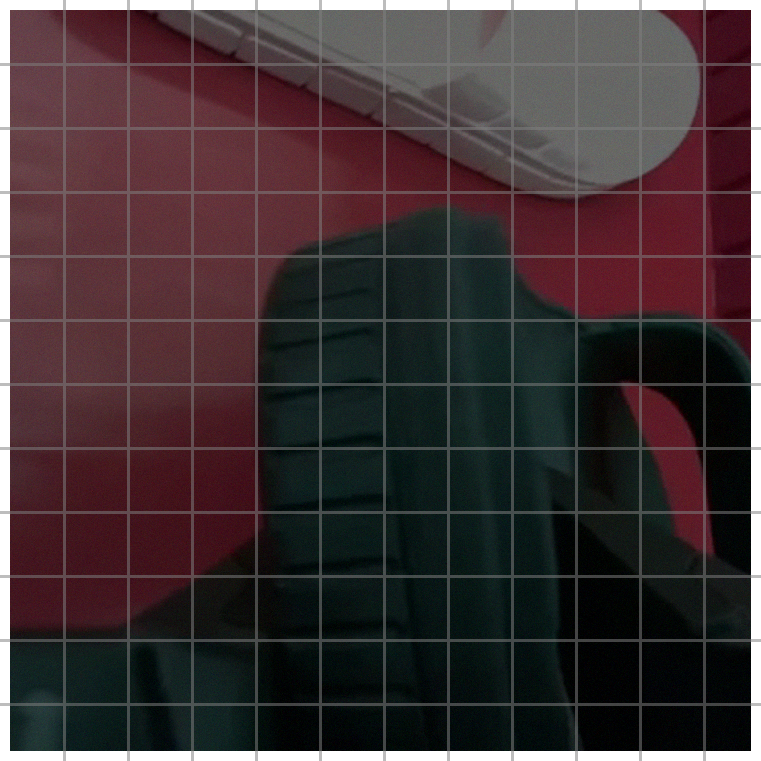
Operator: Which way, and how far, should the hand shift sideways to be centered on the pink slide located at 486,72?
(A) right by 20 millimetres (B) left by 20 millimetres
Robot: A
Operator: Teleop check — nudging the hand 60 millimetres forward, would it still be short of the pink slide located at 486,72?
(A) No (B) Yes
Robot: B
